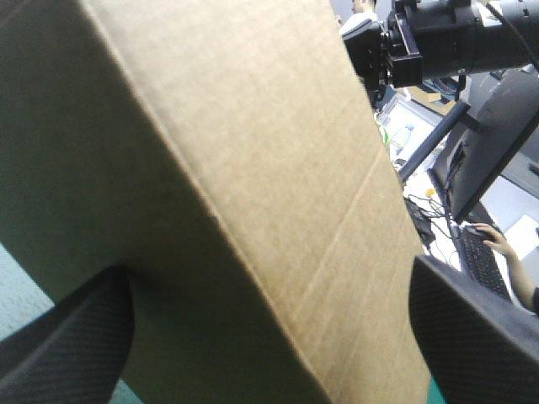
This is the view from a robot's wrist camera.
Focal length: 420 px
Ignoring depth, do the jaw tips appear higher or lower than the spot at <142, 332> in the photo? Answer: higher
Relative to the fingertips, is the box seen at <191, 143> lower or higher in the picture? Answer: higher
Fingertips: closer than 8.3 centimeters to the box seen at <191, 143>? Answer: yes
